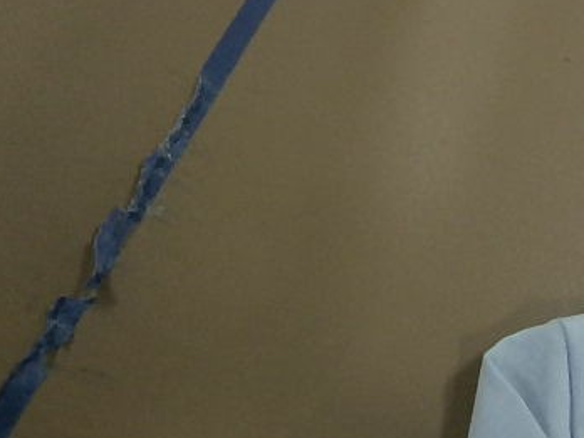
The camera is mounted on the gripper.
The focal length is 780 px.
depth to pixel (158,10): 29.2 centimeters
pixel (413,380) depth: 24.5 centimeters
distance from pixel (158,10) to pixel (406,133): 10.2 centimeters
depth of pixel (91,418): 22.8 centimeters
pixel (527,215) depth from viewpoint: 27.6 centimeters
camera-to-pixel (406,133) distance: 28.4 centimeters
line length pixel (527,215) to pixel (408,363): 7.3 centimeters
